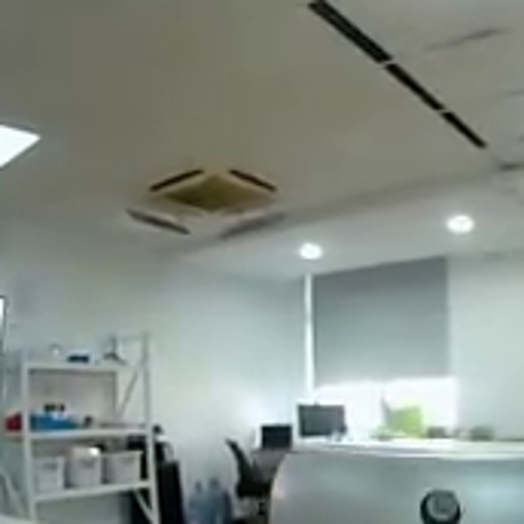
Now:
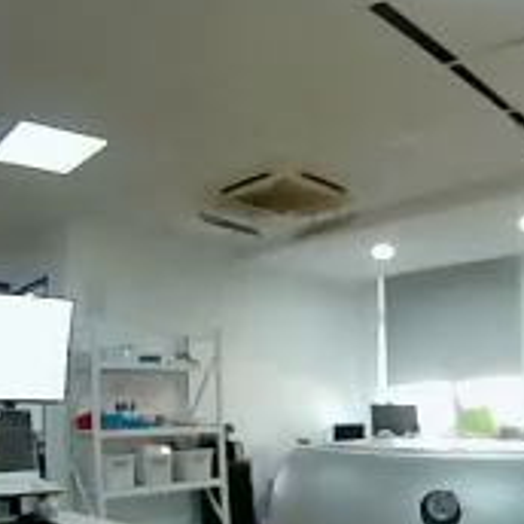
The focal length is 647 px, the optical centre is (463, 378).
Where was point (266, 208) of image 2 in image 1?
[196, 206]
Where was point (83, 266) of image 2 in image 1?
[12, 263]
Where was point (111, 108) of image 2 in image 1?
[45, 104]
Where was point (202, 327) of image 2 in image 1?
[130, 327]
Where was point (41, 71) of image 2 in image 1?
out of view
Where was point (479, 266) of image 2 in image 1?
[406, 266]
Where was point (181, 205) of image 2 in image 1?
[110, 202]
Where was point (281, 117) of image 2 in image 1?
[214, 114]
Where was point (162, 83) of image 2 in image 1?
[98, 78]
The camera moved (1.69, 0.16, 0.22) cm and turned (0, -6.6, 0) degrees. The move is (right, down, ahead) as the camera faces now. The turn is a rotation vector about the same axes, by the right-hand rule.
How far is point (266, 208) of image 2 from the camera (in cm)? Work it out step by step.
Match in image 1: (196, 206)
Lens distortion: too large to triangulate
Depth: about 447.6 cm
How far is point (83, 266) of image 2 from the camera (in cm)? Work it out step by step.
Match in image 1: (12, 263)
Lens distortion: too large to triangulate
Depth: about 420.8 cm
